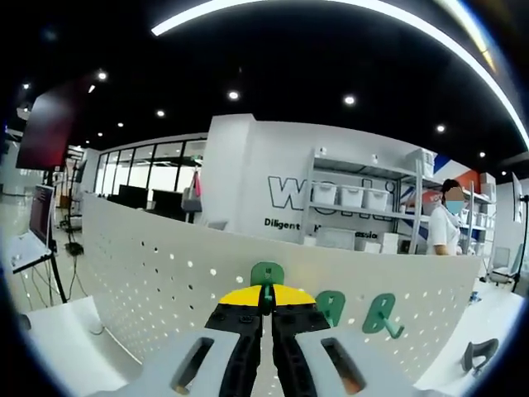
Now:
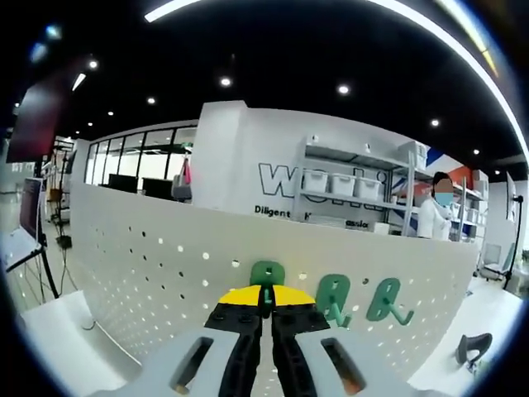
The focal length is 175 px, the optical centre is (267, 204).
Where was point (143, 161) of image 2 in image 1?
[153, 173]
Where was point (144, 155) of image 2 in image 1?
[154, 167]
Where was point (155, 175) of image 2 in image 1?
[165, 187]
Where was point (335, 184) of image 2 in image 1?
[343, 196]
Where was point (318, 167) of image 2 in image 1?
[327, 179]
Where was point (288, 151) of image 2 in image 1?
[296, 164]
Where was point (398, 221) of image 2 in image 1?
[407, 230]
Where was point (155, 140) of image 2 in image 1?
[165, 152]
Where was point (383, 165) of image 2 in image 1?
[391, 175]
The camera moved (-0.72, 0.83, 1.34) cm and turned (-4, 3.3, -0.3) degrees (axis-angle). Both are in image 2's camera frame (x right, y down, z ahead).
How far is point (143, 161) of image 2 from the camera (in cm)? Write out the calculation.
In image 1: (153, 173)
Lens distortion: too large to triangulate
Depth: about 346.0 cm
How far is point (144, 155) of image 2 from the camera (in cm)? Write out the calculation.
In image 1: (154, 167)
Lens distortion: too large to triangulate
Depth: about 346.2 cm
